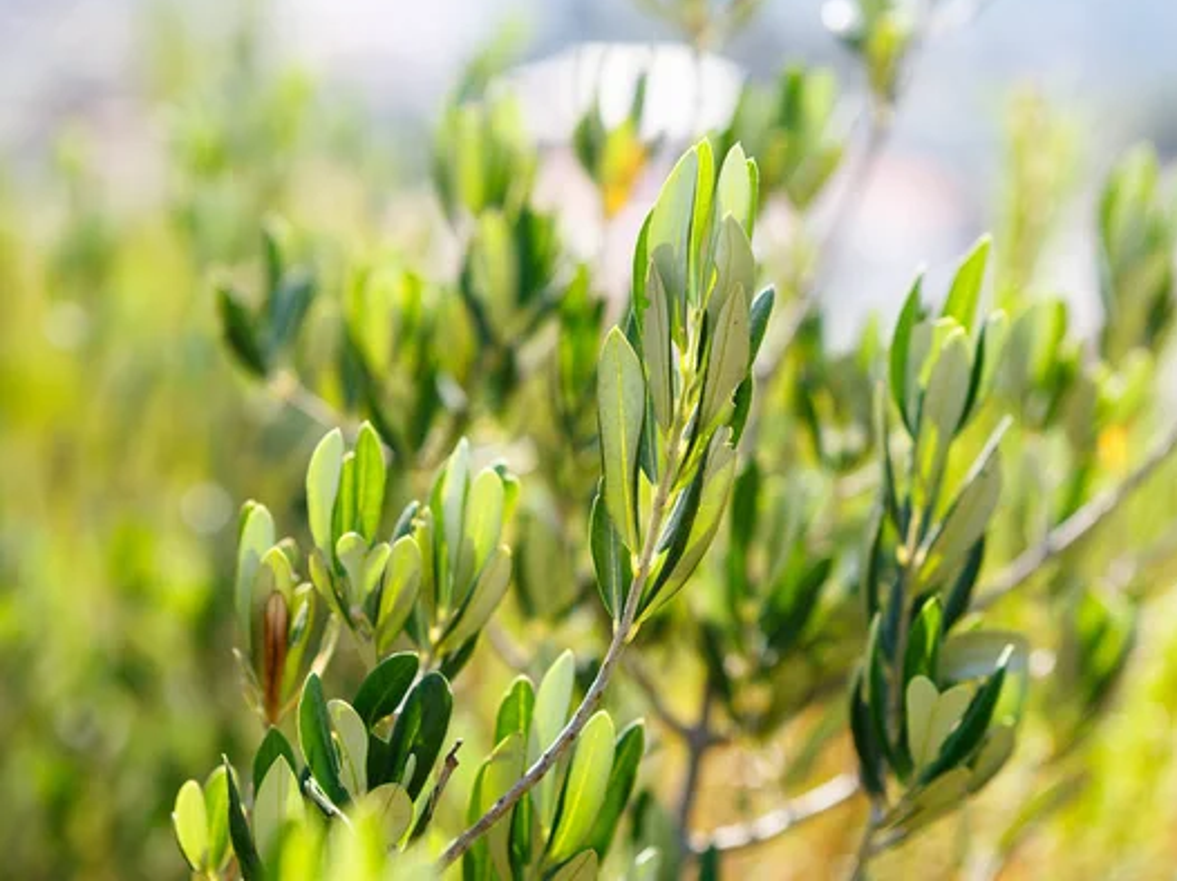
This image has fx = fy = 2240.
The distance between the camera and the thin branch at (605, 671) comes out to forty-six centimetres.
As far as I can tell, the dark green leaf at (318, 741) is forty-eight centimetres from the camera.
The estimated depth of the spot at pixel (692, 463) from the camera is forty-seven centimetres.
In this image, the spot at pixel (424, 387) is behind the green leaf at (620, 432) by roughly twenty-one centimetres.
